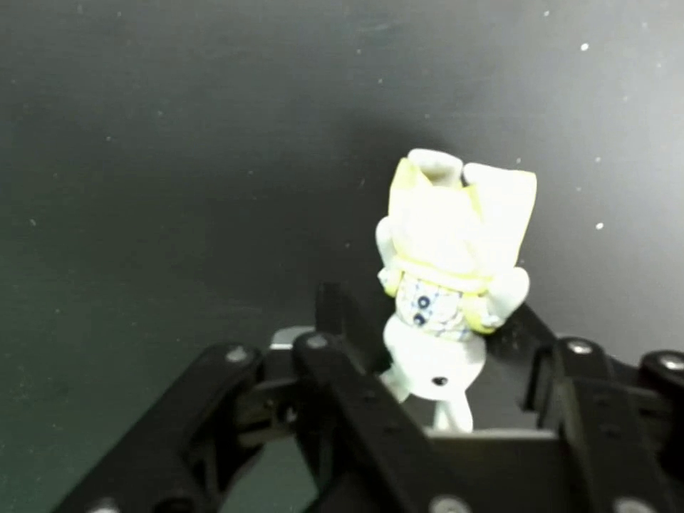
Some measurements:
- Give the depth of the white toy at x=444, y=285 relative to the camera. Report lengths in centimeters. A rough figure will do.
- The depth is 15 centimeters.
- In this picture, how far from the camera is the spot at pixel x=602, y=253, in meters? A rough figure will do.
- Roughly 0.18 meters.
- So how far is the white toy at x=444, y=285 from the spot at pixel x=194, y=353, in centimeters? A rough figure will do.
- That's roughly 10 centimeters.
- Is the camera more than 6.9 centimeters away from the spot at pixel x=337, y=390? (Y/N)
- Y
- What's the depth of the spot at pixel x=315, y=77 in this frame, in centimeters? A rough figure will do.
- Roughly 16 centimeters.
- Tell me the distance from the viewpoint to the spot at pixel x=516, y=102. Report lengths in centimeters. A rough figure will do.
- 16 centimeters, roughly.
